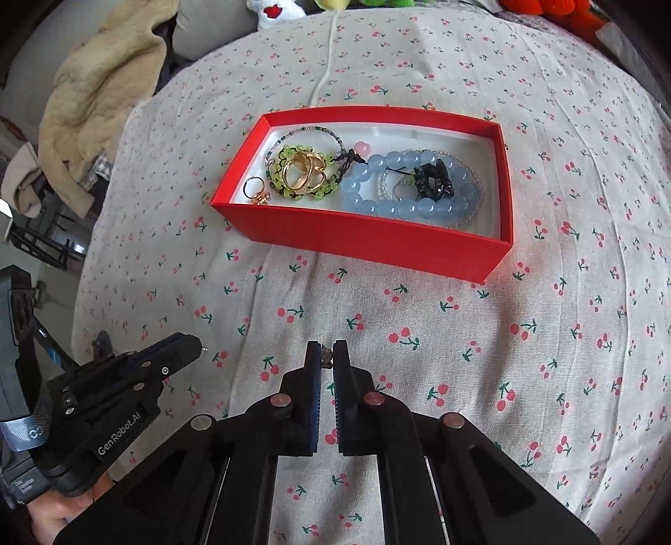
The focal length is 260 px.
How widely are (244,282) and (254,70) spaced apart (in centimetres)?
34.6

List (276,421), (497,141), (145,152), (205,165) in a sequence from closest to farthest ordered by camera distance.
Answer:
1. (276,421)
2. (497,141)
3. (205,165)
4. (145,152)

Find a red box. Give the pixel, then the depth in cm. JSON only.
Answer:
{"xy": [377, 239], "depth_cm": 13.7}

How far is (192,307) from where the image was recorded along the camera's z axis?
200 millimetres

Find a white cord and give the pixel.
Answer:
(327, 58)

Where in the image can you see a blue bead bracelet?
[377,201]

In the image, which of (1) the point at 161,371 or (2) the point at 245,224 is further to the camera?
(2) the point at 245,224

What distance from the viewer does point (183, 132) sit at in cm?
31.4

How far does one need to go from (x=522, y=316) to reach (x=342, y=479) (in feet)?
0.494

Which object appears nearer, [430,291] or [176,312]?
[430,291]

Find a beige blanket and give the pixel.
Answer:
(100,97)

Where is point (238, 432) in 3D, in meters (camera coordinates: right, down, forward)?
(-0.026, 0.044, 0.063)

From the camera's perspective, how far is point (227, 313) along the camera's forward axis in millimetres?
189

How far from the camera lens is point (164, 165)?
302mm

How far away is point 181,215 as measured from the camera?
0.776 feet

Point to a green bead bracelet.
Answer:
(289, 193)

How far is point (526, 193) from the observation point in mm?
145

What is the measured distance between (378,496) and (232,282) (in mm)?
185

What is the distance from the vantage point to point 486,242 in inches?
3.95

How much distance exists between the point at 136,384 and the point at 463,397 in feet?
0.607

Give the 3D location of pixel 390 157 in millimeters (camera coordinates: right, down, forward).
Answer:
(38, -77, 142)

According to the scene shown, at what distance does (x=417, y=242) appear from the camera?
12.4 centimetres

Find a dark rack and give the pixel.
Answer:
(37, 239)
